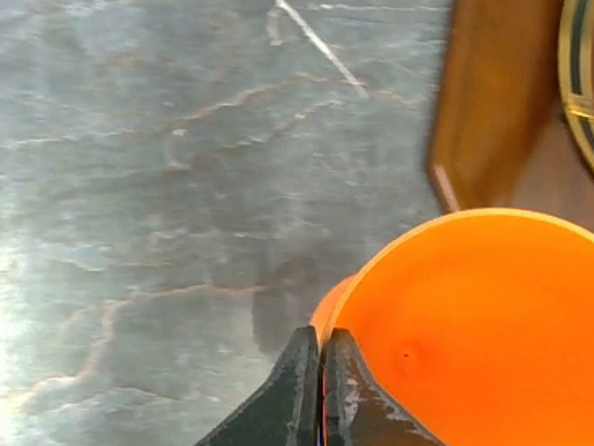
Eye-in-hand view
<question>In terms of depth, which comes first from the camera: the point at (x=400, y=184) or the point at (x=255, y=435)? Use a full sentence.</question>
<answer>Between the point at (x=400, y=184) and the point at (x=255, y=435), the one that comes first in depth is the point at (x=255, y=435).</answer>
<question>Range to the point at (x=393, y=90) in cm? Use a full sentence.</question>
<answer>The range from the camera to the point at (x=393, y=90) is 35.2 cm.</answer>
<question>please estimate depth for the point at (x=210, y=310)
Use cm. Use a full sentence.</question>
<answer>Along the camera's viewing axis, the point at (x=210, y=310) is 32.3 cm out.</answer>
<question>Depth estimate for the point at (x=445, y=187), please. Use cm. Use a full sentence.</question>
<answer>The estimated depth of the point at (x=445, y=187) from the camera is 35.1 cm.</answer>
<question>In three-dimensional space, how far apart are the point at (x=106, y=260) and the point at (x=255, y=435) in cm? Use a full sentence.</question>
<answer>Measured point to point, the point at (x=106, y=260) and the point at (x=255, y=435) are 23.8 cm apart.</answer>
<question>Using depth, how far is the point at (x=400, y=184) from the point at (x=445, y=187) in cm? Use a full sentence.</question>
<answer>A straight line from the point at (x=400, y=184) to the point at (x=445, y=187) would be 2.5 cm long.</answer>
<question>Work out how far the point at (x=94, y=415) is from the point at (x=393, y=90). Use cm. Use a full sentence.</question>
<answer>Measured point to point, the point at (x=94, y=415) and the point at (x=393, y=90) are 23.0 cm apart.</answer>
